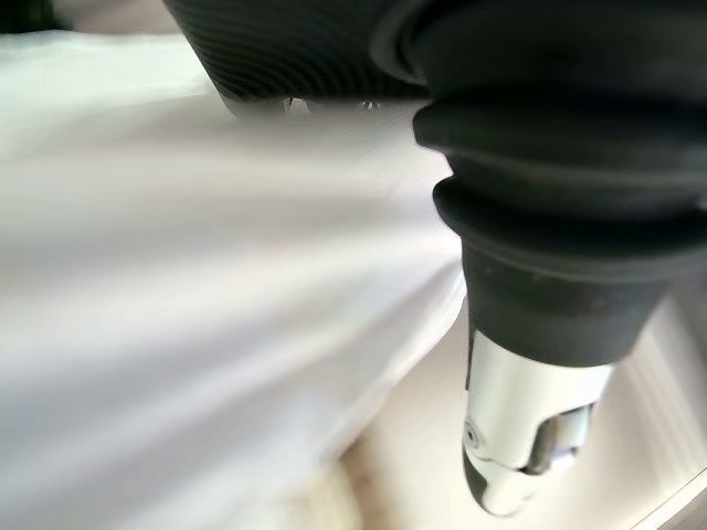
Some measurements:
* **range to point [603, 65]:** 4.4 inches
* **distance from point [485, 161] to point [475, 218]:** 0.6 inches
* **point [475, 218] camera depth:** 3.4 inches
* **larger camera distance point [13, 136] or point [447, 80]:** Point [13, 136]
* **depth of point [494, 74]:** 2.7 inches
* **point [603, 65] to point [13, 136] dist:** 9.9 inches
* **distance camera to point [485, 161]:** 3.0 inches
